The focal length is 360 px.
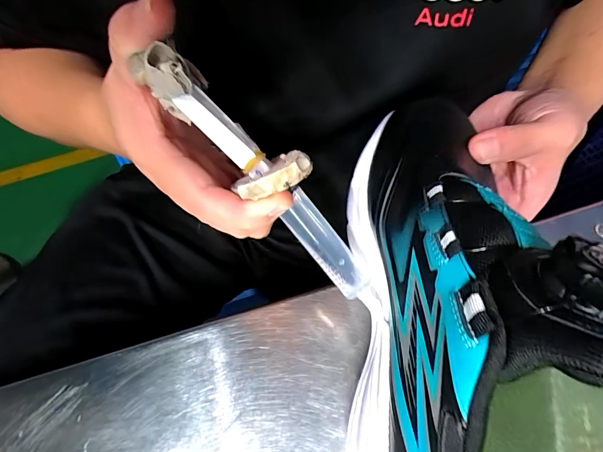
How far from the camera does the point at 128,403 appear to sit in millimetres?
234

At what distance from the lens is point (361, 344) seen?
9.56 inches

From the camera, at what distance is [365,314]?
9.79 inches

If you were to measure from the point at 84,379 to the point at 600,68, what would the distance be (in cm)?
41.8

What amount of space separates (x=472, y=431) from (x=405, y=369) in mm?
37

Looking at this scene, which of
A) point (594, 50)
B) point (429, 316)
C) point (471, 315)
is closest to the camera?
point (471, 315)

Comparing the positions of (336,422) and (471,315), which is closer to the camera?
(471,315)

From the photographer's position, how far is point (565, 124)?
222mm

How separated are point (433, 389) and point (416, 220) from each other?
2.97 inches

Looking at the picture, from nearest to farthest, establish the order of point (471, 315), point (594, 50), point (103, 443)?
point (471, 315) < point (103, 443) < point (594, 50)

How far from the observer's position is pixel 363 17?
0.23 m

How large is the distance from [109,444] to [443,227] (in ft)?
0.78

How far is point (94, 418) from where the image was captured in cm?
23.1

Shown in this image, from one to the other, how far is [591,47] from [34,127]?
0.42 metres

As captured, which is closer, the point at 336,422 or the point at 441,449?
the point at 441,449

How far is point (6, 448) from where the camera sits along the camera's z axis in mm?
223

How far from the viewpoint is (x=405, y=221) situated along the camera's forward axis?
0.18m

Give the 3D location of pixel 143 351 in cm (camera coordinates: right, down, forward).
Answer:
(-11.1, 8.8, 25.2)

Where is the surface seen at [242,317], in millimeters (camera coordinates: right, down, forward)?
(-44, 68, 267)

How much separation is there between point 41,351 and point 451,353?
312mm

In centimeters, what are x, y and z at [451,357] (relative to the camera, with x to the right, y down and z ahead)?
(5.6, 4.9, 13.4)

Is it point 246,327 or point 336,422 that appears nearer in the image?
point 336,422

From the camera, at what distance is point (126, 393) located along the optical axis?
0.24m
